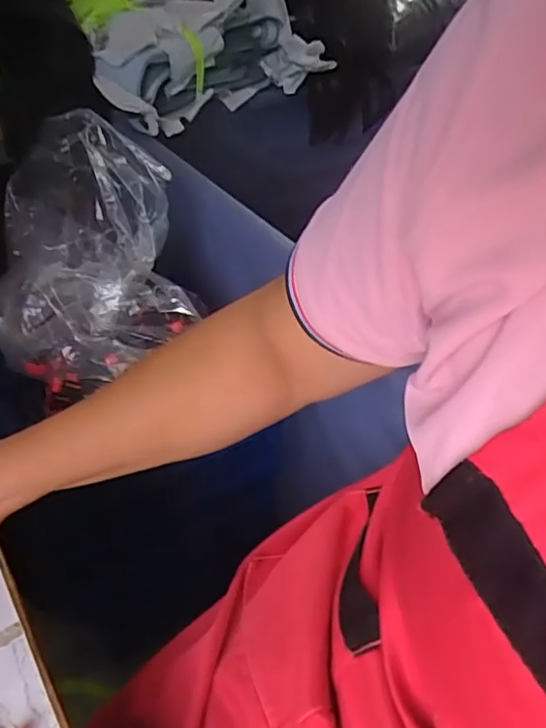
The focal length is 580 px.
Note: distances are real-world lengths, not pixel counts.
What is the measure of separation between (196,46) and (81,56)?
201 millimetres

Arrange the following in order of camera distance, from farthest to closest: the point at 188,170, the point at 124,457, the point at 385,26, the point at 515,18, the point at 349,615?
the point at 385,26 > the point at 188,170 > the point at 124,457 > the point at 349,615 > the point at 515,18

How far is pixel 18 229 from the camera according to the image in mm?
842

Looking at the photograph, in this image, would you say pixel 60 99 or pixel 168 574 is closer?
pixel 168 574

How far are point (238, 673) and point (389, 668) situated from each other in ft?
0.369

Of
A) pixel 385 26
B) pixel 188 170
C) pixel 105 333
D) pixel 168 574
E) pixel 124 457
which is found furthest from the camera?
pixel 385 26

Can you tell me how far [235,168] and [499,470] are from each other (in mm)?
1133

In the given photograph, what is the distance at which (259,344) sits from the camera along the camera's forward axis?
38.2 cm

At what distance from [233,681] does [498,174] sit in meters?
0.330

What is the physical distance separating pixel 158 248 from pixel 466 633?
620 millimetres

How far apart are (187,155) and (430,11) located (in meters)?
0.662

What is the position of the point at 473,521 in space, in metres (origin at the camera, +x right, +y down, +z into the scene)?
(0.076, 0.060, 0.220)

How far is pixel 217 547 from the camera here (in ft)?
2.537

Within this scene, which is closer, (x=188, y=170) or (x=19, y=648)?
(x=19, y=648)

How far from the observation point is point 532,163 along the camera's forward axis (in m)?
0.182

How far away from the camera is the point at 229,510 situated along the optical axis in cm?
76.7

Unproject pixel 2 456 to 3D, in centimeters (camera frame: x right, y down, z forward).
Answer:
(-16.8, 5.7, 34.5)

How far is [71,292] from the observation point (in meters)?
0.720

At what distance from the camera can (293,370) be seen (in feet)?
1.278

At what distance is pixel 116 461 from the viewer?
374 mm

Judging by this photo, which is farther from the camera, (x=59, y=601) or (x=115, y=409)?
(x=59, y=601)

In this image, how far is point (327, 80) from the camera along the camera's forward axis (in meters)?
1.250

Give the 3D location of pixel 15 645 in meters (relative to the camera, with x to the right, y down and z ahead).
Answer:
(-0.161, 0.176, 0.339)
